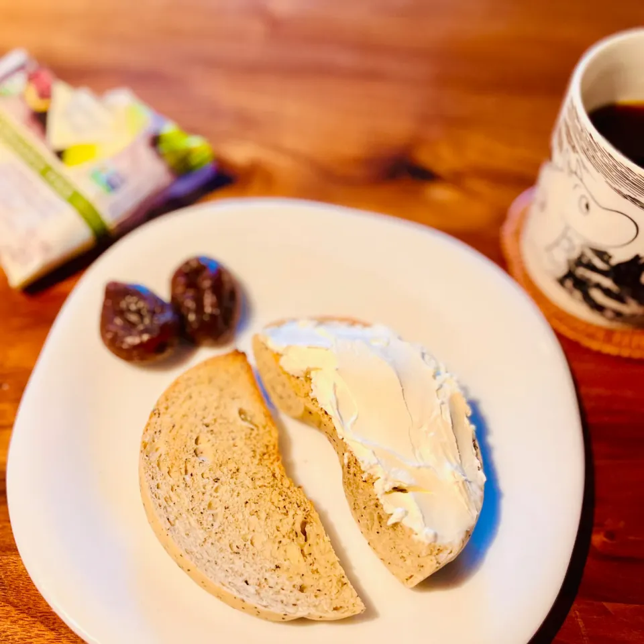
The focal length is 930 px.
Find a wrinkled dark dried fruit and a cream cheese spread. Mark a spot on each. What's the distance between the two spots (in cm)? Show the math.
Wrinkled dark dried fruit: pixel (206, 300), depth ~ 34.9 cm
Cream cheese spread: pixel (393, 420), depth ~ 31.0 cm
Offset in the image plane ~ 7.9 cm
Depth offset = 34.9 - 31.0 = 3.9 cm
Distance = sqrt(offset in the image plane**2 + depth offset**2) = sqrt(7.9**2 + 3.9**2) = 8.8 cm
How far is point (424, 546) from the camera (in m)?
0.293
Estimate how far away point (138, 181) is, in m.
0.395
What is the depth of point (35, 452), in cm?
32.7
